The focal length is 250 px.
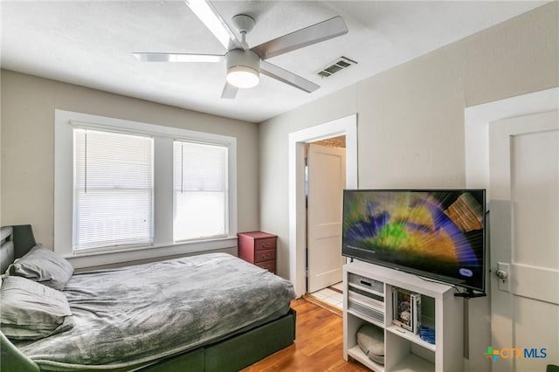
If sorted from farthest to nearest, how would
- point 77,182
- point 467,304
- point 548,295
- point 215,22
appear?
point 77,182
point 467,304
point 548,295
point 215,22

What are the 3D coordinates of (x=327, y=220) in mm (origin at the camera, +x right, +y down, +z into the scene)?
(701, 508, 3664)

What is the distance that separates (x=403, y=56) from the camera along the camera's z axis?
2129 mm

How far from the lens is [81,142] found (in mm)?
2760

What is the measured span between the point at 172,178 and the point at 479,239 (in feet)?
10.6

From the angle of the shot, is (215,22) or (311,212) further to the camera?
(311,212)

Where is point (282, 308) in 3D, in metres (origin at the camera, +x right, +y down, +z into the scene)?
(0.03, 1.11, 2.26)

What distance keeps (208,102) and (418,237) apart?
2.79 metres

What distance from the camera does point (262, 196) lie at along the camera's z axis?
160 inches

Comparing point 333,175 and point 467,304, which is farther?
point 333,175

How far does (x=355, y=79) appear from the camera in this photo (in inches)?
102

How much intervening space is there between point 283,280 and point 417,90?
82.0 inches

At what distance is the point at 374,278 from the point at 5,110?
3666 mm

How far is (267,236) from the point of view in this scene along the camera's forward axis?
3.70m

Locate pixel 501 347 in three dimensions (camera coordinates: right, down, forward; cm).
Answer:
(149, 109, 167)

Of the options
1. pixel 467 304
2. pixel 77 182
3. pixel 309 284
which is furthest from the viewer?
pixel 309 284

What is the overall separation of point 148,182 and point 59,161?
0.87 m

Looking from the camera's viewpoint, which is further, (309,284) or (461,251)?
(309,284)

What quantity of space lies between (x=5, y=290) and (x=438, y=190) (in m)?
2.85

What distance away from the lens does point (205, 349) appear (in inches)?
72.2

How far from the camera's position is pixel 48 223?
8.38ft

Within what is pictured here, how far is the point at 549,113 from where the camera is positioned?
150 cm

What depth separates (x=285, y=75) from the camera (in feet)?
5.95
